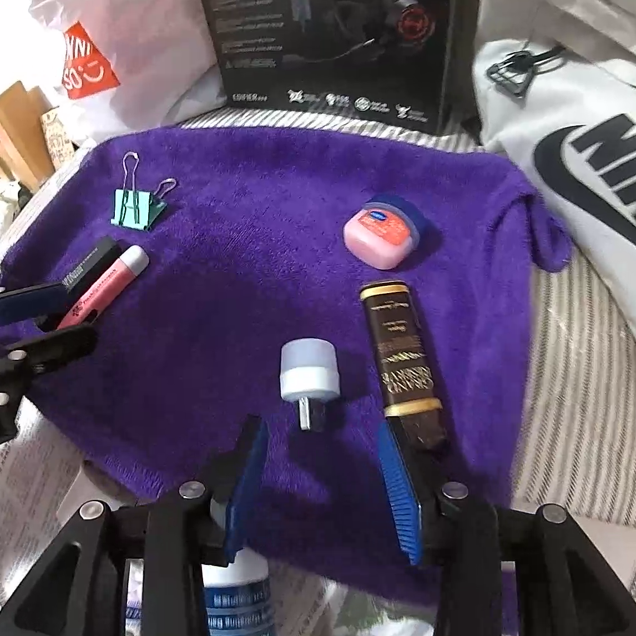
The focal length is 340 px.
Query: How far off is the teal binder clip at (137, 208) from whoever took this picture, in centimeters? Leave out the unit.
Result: 19.7
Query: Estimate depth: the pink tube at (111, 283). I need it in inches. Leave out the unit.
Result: 6.8
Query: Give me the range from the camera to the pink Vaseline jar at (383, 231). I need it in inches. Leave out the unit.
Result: 6.2
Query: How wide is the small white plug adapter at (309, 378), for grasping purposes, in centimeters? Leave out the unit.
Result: 2.3
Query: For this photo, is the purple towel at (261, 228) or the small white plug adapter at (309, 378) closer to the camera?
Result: small white plug adapter
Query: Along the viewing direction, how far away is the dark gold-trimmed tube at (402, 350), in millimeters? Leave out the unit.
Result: 139
